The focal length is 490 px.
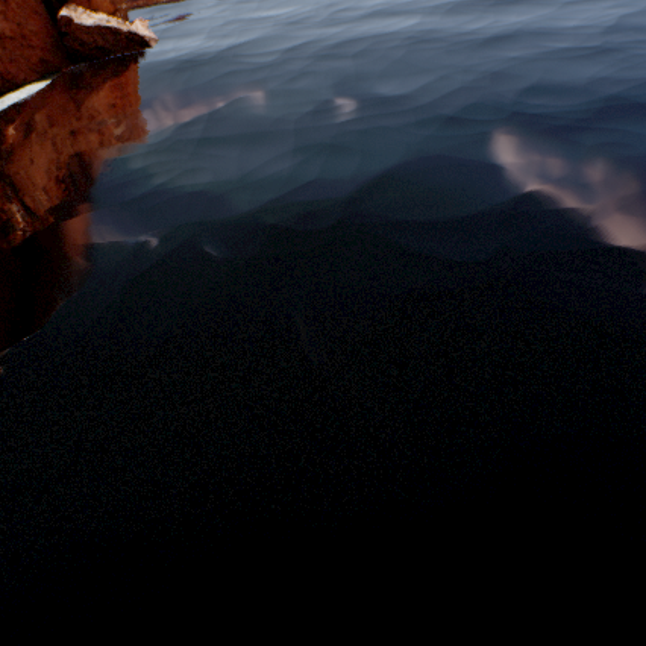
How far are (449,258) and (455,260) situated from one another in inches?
5.7

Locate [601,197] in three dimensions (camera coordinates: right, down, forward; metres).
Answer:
(7.20, -3.30, 13.35)

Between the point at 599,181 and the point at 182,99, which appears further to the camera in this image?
the point at 182,99

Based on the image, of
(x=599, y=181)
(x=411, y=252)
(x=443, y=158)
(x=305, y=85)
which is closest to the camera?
(x=411, y=252)

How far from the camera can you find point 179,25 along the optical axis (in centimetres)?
3521

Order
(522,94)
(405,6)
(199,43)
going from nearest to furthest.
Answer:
(522,94), (199,43), (405,6)

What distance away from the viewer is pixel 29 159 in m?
18.4

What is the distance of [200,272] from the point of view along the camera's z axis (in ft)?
39.6

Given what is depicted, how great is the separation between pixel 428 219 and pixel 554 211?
314 cm

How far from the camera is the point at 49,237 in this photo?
13862 millimetres

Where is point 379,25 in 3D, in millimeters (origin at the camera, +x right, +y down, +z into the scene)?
(3305, -17935, 29486)

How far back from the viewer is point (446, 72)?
22.0 metres

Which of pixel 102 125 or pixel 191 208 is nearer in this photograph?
pixel 191 208

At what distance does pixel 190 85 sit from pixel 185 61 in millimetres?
4689

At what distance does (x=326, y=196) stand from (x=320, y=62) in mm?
14126

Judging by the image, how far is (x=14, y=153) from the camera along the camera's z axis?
19.0m

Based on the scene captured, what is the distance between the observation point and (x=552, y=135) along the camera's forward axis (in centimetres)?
1639

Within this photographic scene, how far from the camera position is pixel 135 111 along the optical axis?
21.6 metres

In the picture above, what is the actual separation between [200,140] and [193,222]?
631cm

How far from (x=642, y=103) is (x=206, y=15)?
1259 inches

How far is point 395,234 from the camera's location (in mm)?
12739

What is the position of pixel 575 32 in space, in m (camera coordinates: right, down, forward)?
(12.09, -14.11, 24.62)

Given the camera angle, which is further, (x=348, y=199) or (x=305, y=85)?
(x=305, y=85)
